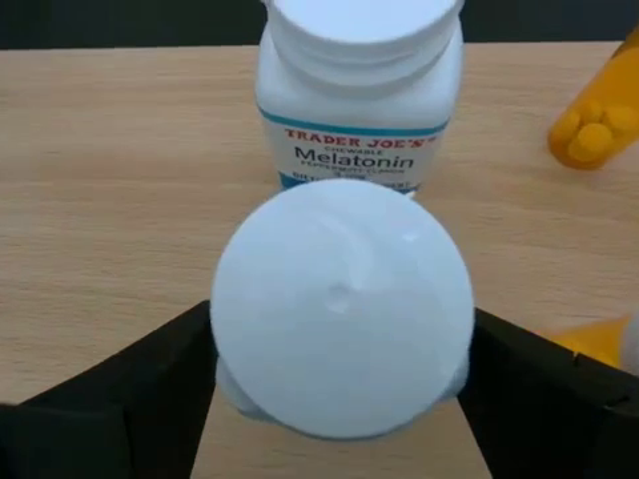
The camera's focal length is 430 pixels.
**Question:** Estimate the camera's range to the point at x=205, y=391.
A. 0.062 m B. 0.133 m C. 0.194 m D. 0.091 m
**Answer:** D

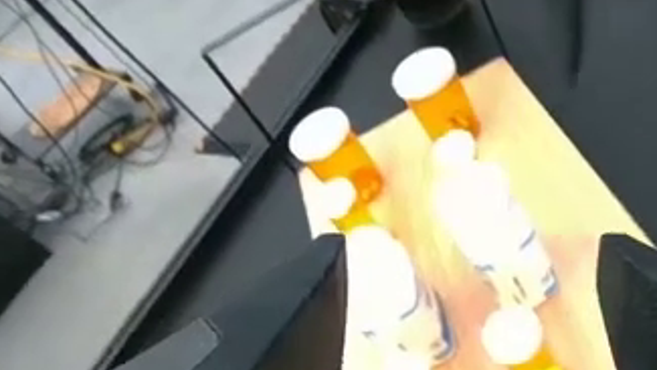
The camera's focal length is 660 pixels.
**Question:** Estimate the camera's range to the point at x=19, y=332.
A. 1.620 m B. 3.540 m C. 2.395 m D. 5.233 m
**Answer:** C

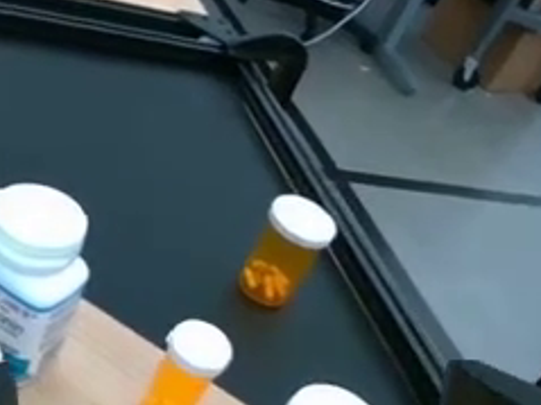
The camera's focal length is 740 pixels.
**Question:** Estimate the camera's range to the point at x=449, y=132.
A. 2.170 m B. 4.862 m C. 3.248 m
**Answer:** C

